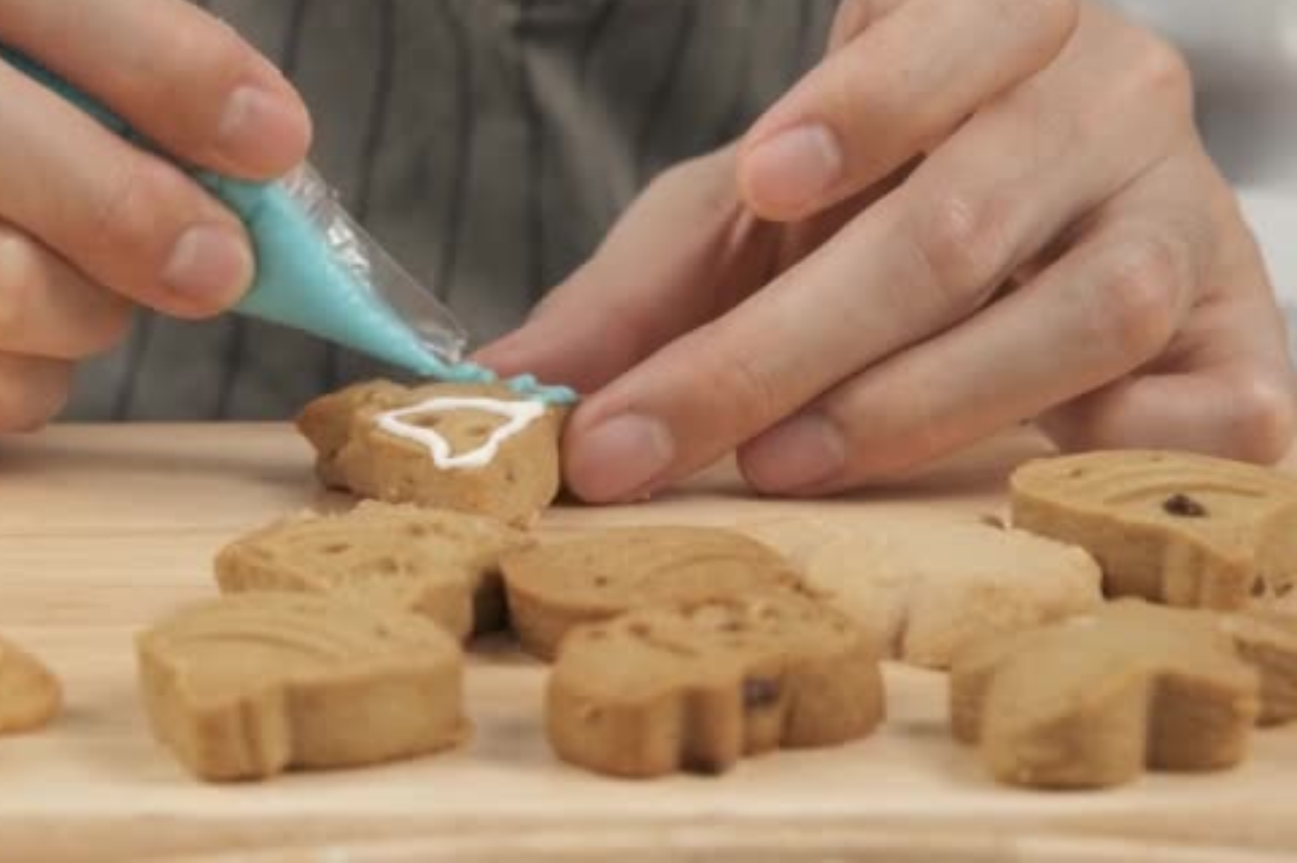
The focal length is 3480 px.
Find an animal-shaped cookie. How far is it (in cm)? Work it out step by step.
Pixel: (931, 575)
Opposite edges: (737, 524), (1101, 600)
Apparent size = √((1101 - 737)² + (600 - 524)²) = 372 px
Actual size ≈ 4.6 cm
Depth = focal length · actual size / apparent size = 3480 · 4.6 / 372 = 43.0 cm
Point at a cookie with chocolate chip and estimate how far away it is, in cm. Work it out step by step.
Pixel: (710, 683)
Opposite edges: (546, 707), (877, 664)
Apparent size = √((877 - 546)² + (707 - 664)²) = 334 px
Actual size ≈ 3.8 cm
Depth = focal length · actual size / apparent size = 3480 · 3.8 / 334 = 39.6 cm
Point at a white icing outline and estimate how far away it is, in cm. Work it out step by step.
Pixel: (443, 446)
Opposite edges: (378, 427), (543, 413)
Apparent size = √((543 - 378)² + (427 - 413)²) = 166 px
Actual size ≈ 2.4 cm
Depth = focal length · actual size / apparent size = 3480 · 2.4 / 166 = 50.3 cm
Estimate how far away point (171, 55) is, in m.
0.484
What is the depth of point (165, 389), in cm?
63.8
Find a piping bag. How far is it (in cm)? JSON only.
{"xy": [319, 265], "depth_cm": 50.6}
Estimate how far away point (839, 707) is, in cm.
39.6
